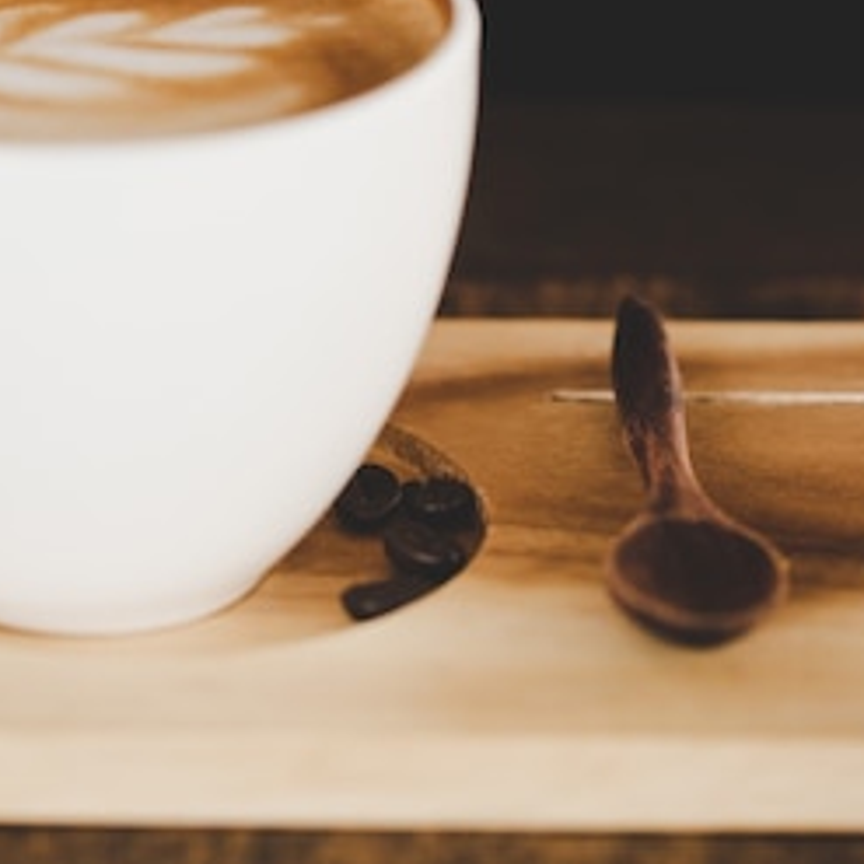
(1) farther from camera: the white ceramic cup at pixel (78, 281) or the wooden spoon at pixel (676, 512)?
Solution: the wooden spoon
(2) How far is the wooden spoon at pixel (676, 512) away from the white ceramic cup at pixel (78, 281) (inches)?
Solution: 4.0 in
